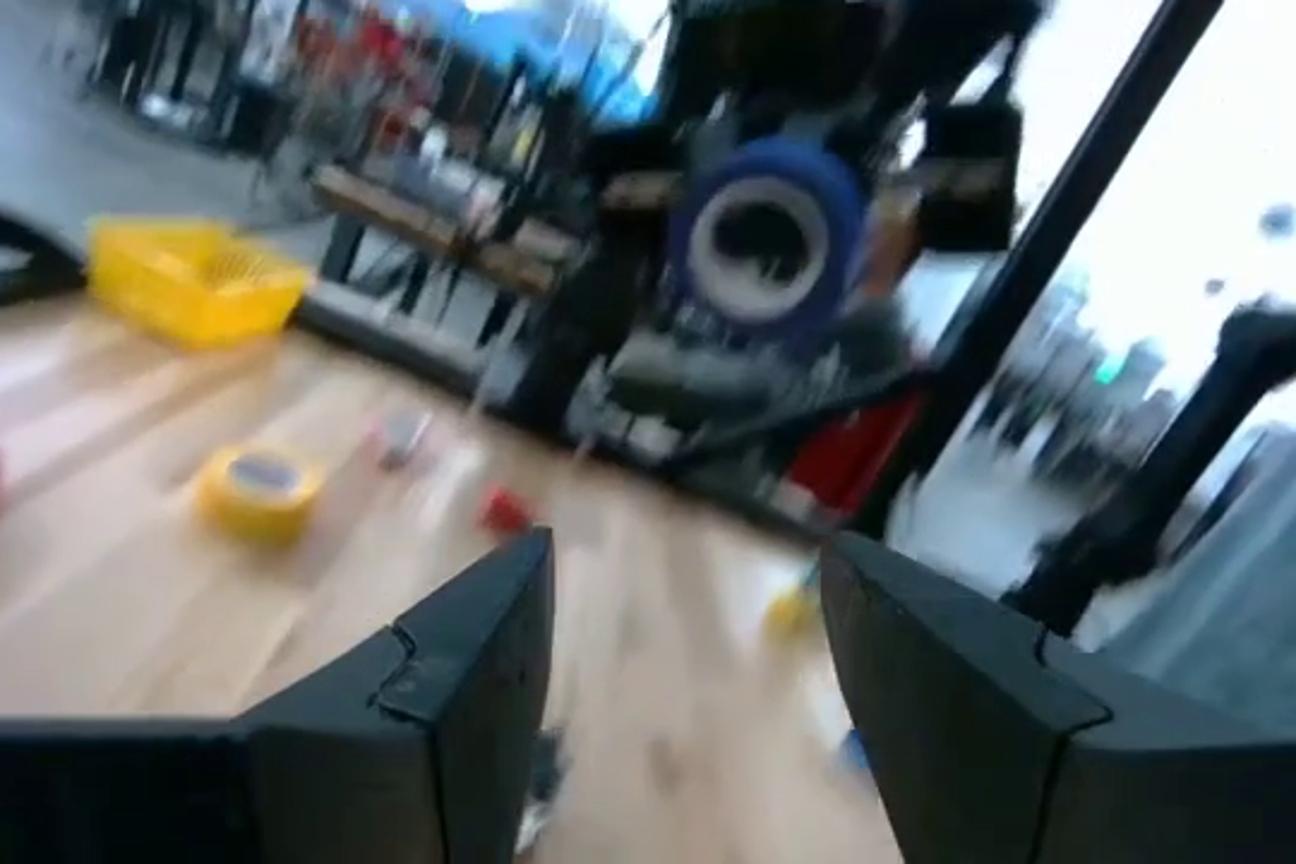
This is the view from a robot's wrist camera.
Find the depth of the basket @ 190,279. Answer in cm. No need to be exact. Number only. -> 57
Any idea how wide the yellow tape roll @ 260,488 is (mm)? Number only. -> 57
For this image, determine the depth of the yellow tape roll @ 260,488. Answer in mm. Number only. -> 411
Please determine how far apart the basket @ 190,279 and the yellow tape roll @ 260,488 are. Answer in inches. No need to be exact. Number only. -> 10
